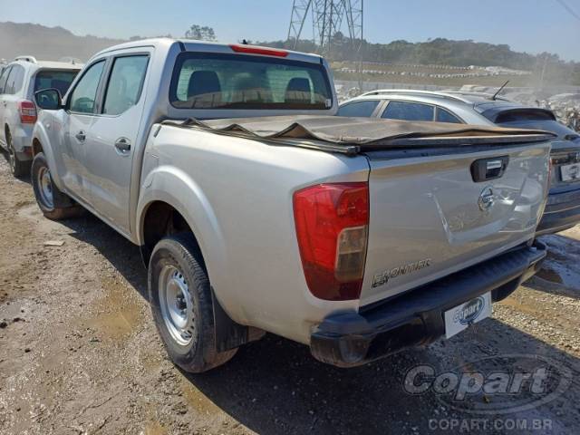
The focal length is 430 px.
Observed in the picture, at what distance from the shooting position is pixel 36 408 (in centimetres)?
239

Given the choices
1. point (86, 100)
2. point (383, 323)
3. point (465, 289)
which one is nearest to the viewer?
point (383, 323)

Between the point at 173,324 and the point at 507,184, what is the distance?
85.8 inches

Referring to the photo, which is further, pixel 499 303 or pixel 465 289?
pixel 499 303

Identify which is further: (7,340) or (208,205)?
(7,340)

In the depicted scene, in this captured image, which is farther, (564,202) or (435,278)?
(564,202)

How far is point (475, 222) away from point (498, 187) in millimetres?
256

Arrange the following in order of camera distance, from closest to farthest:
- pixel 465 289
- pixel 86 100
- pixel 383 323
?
pixel 383 323
pixel 465 289
pixel 86 100

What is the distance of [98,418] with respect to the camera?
2334 mm

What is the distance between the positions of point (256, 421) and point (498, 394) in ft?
4.87

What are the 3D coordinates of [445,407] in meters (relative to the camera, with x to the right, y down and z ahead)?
(0.90, 1.10, 2.50)

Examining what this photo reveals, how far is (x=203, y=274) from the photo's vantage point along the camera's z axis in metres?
2.38

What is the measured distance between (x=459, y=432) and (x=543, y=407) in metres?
0.61

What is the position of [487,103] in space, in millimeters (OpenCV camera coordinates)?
(2291, -1322, 5016)

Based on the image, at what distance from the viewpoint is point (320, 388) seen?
2611mm

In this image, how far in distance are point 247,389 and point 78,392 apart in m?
0.98

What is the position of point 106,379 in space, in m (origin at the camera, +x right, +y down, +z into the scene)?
(-1.11, 0.98, 2.62)

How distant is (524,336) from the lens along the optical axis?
10.7 ft

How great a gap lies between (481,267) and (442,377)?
2.75 feet

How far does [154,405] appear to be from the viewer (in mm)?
2436

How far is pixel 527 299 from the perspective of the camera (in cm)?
388

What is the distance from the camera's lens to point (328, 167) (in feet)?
5.64

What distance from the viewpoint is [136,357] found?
112 inches
